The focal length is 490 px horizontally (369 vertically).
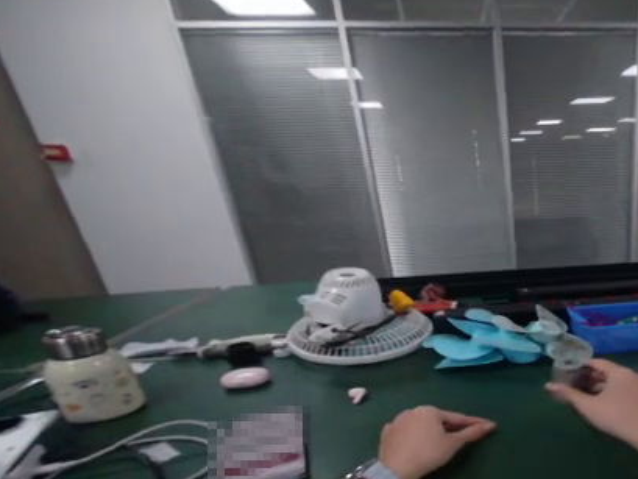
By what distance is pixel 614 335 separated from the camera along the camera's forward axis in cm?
59.6

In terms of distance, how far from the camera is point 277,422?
1.850 feet

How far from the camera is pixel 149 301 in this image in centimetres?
139.9

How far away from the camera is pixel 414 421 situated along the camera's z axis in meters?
0.409

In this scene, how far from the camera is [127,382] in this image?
0.668 meters

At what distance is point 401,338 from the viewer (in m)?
0.729

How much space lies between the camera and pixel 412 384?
2.105 feet

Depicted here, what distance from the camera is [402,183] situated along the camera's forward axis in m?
3.577
